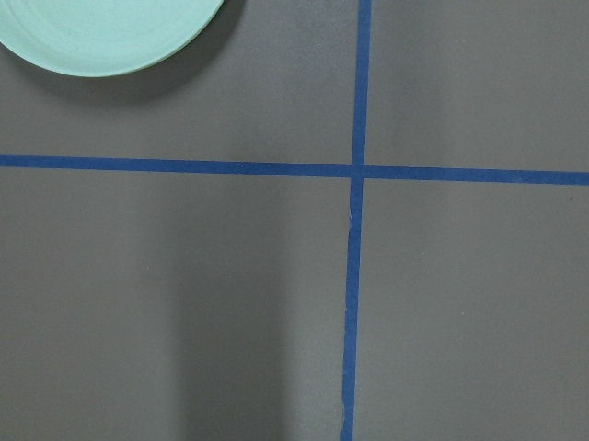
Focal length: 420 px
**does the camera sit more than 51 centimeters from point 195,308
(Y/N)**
N.

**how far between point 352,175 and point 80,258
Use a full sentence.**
distance from point 352,175 to point 80,258 is roughly 23.7 centimeters

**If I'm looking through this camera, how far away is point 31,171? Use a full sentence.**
In this image, the depth of point 31,171 is roughly 35.9 centimeters.

